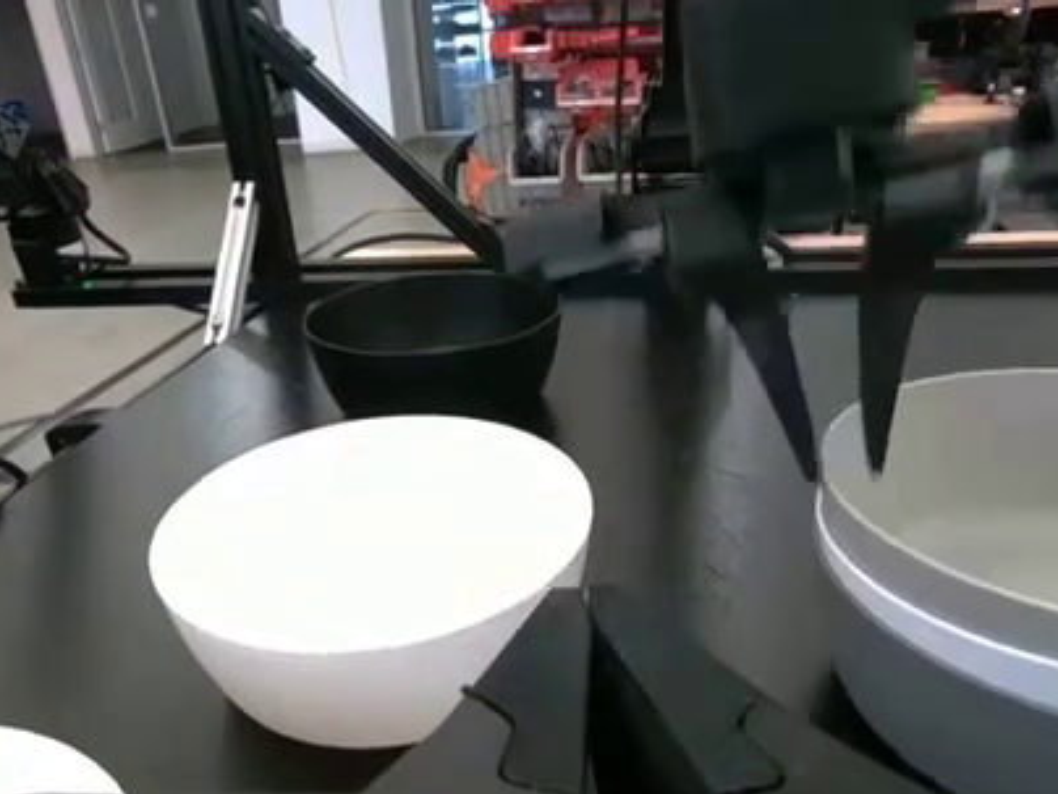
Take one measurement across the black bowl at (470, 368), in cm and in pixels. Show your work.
Physical size: about 13.9 cm
Opposite edges: (312, 345), (556, 345)
Size in the image = 556 - 312 = 244 px
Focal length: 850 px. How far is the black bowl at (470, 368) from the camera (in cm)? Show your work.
Distance from the camera = focal length * physical size / size in the image = 850 * 13.9 / 244 = 48.4 cm
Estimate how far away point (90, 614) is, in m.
0.368
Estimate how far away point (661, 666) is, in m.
0.080
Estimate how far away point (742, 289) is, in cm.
25.9
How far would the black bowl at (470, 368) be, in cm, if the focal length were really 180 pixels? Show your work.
Distance from the camera = focal length * physical size / size in the image = 180 * 13.9 / 244 = 10.3 cm
